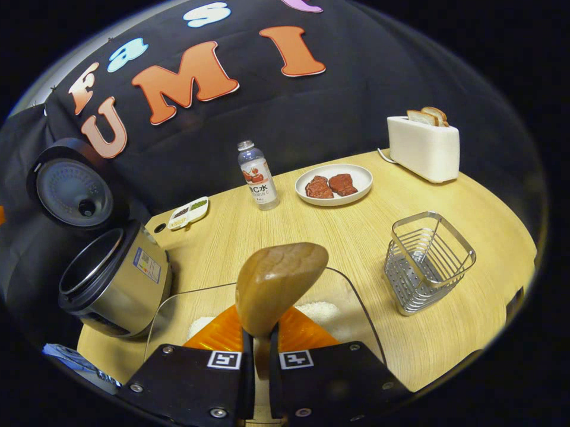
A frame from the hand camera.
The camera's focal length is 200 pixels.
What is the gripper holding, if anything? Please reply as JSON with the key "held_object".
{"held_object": "wooden spoon"}
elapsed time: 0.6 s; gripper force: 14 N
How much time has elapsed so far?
The elapsed time is 0.6 s.
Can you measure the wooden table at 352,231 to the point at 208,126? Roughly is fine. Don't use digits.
Five hundred seventy-one millimetres.
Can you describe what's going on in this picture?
A gripper's view of a wooden table with a rice cooker, a bottle, a plate of brownish-red food, a toaster with bread and a metal wire basket, in front of a dark cloth with colorful letters on it.
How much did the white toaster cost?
Can't tell from the photo.
